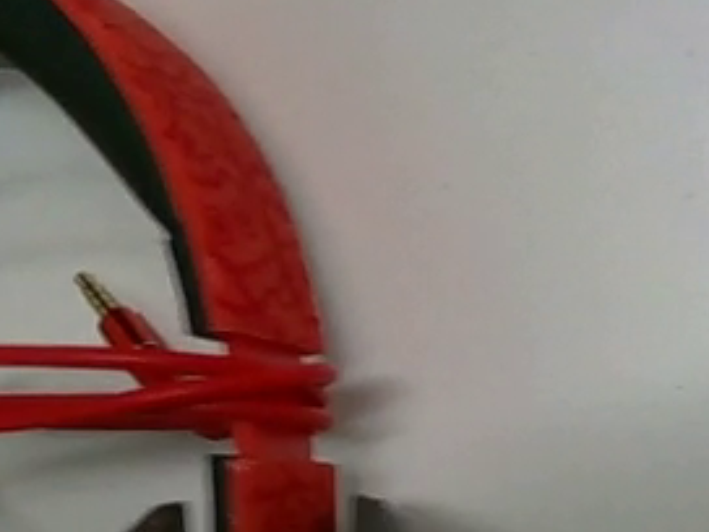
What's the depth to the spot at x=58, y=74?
Depth: 0.148m.

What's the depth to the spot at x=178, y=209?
Depth: 0.135m.

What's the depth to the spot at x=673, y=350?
Depth: 0.137m.

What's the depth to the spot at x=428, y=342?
Depth: 0.157m.

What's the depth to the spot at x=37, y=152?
Depth: 0.202m.

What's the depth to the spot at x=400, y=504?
Depth: 0.157m.

